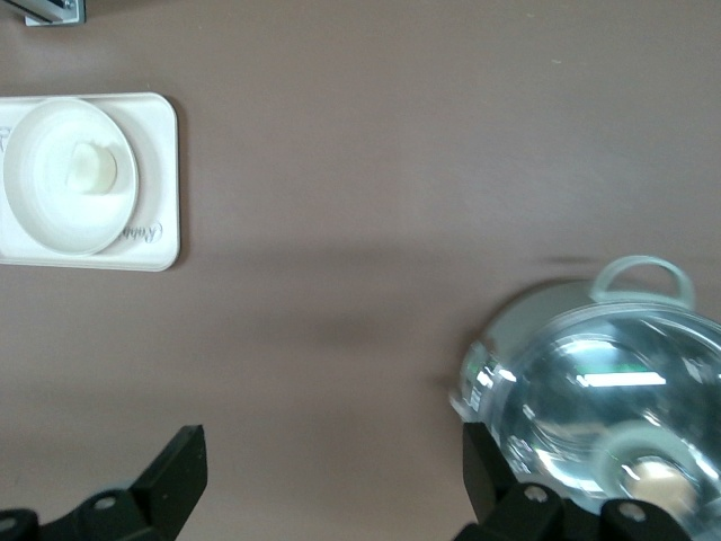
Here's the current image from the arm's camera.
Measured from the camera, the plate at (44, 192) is 58.8 centimeters away.
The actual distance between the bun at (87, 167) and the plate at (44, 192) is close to 8.2 centimeters.
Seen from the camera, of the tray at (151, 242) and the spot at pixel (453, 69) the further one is the tray at (151, 242).
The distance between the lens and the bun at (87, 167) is 56.4 centimeters.
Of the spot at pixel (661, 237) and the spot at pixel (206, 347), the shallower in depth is the spot at pixel (661, 237).
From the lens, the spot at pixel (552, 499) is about 10.0 centimeters away.
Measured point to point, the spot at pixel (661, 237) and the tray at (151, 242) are 59.6 centimeters apart.
